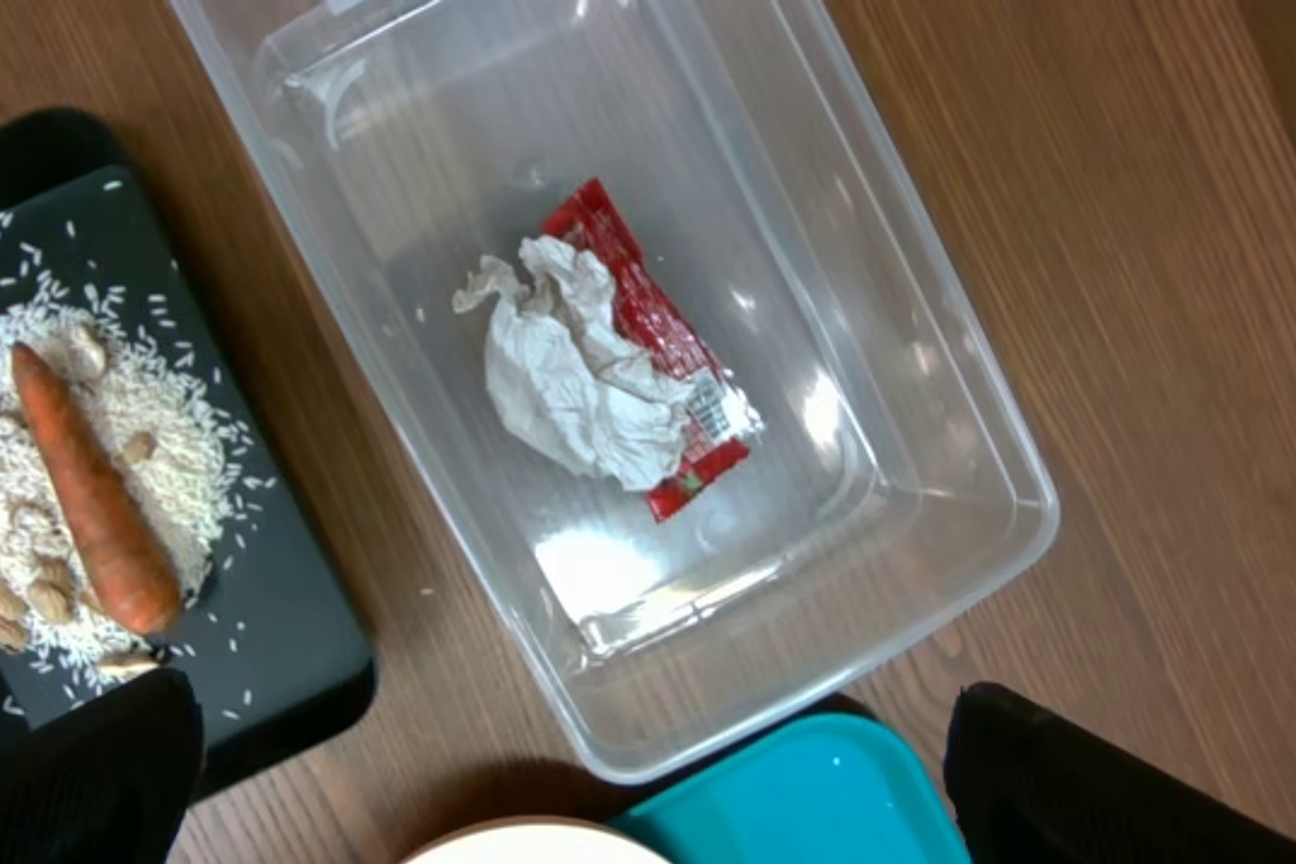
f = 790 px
The teal tray at (819,800) lies, in relation to the carrot stick at (126,563), on the right side of it in the image.
Vertical direction in the photo, the teal tray at (819,800) to the red wrapper at (587,225): up.
From the camera's view, relative to the teal tray at (819,800), the red wrapper at (587,225) is on the left.
The way the carrot stick at (126,563) must go, vertically in the frame, to land at the teal tray at (819,800) is down.
